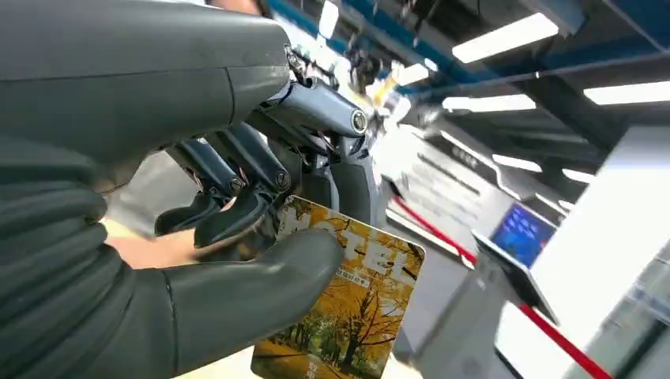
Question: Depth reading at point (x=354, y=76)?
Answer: around 1.94 meters

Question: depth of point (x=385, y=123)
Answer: around 2.06 meters

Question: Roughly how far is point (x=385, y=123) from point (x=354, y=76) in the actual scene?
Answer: around 0.33 meters

